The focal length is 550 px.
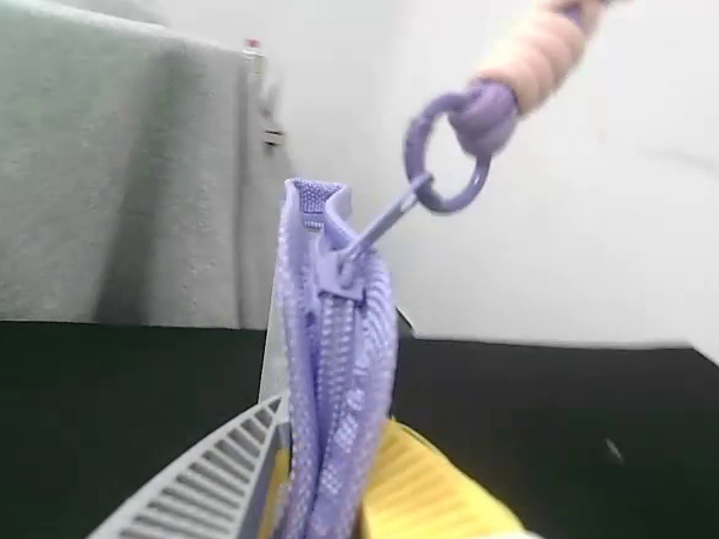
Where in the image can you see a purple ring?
(443, 164)

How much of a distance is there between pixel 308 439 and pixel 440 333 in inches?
49.80

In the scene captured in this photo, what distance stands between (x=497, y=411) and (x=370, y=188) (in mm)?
1353

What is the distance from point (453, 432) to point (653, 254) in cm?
57.9

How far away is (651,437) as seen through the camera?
0.50 metres

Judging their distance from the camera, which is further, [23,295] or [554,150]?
[554,150]

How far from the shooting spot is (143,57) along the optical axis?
1.489ft

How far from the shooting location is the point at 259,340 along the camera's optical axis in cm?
47.3

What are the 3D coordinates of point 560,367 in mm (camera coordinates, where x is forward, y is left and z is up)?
(570, -203, -99)

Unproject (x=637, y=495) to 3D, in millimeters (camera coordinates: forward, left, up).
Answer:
(427, -209, -170)

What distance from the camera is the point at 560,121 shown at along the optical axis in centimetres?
105.9

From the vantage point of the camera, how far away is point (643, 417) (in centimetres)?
52.6

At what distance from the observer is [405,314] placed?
1.50 metres

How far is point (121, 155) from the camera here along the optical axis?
0.47m

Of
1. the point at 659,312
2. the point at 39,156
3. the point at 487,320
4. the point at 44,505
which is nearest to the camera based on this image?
the point at 44,505

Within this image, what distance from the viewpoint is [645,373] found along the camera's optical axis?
609mm

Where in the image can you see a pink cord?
(536,46)

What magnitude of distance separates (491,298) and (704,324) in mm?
456
